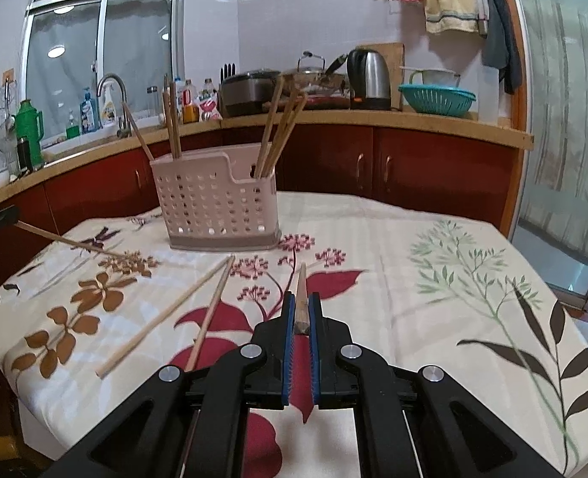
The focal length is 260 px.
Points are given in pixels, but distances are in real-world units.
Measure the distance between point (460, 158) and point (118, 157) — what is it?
3.477ft

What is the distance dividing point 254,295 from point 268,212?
123 mm

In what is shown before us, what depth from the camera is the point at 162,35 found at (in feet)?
4.016

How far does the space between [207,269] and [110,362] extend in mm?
185

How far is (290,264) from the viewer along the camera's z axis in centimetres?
34.5

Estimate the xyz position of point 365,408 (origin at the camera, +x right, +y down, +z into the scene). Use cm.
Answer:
(1.8, 4.4, 5.6)

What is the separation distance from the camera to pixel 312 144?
0.778 m

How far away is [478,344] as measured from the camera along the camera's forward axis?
0.190 metres

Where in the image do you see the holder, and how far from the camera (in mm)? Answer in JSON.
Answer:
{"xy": [216, 207], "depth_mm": 355}

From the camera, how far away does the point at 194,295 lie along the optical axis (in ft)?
0.974

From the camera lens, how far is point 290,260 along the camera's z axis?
1.165 ft

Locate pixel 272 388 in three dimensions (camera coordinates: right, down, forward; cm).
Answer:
(-0.6, 4.4, 6.8)

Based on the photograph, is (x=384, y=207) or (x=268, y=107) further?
(x=268, y=107)

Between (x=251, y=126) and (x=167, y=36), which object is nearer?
(x=251, y=126)

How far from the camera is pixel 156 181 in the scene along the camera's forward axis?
1.153 feet

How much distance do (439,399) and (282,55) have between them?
67.84 inches

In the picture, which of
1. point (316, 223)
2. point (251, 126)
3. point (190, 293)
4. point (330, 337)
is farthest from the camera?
point (251, 126)

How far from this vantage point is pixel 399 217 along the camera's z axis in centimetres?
46.3
